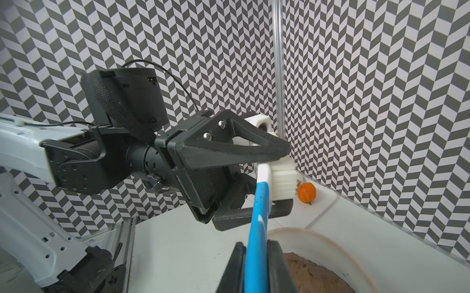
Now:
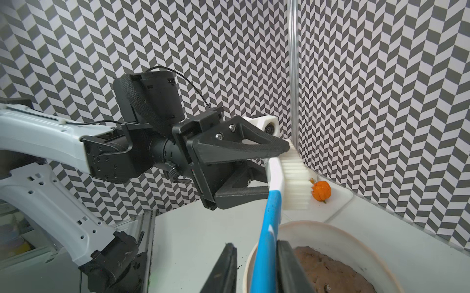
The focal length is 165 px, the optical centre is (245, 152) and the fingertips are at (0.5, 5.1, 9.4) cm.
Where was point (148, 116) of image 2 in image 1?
[123, 119]
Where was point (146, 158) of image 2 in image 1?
[122, 167]
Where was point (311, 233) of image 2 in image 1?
[296, 240]
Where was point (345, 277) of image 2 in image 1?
[328, 282]
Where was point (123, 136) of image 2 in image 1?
[95, 141]
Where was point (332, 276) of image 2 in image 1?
[316, 282]
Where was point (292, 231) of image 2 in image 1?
[278, 237]
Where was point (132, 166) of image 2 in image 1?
[106, 176]
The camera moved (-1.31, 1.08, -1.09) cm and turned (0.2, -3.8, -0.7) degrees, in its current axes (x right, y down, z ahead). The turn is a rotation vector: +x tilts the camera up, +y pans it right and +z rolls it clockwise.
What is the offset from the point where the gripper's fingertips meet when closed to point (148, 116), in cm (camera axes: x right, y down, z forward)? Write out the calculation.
Same point in image 1: (123, 119)
Lens distortion: small
Corrected for the turn = (123, 119) rotated by (-0.2, 3.8, 0.7) degrees = (140, 120)
Disparity in x = 140 − 148 = -8 px, too small to triangulate
Estimated depth ≈ 18.5 cm
Right of the camera ≈ -11.0 cm
Down from the camera ≈ -3.8 cm
From the fingertips = (right, down, depth) − fingertips = (-11.0, -3.8, 18.5) − (0.5, 5.1, 9.4) = (-11.5, -8.9, 9.1) cm
Would the fingertips close on that exact spot? no
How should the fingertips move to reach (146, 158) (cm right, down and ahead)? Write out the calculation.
Same point in image 1: (122, 167)
Lens distortion: small
Corrected for the turn = (122, 167) rotated by (-0.2, 3.8, 0.7) degrees = (138, 166)
Disparity in x = 138 − 146 = -8 px, too small to triangulate
Estimated depth ≈ 21.5 cm
Right of the camera ≈ -13.1 cm
Down from the camera ≈ 0.8 cm
From the fingertips = (right, down, depth) − fingertips = (-13.1, 0.8, 21.5) − (0.5, 5.1, 9.4) = (-13.6, -4.3, 12.1) cm
Would the fingertips close on that exact spot? no
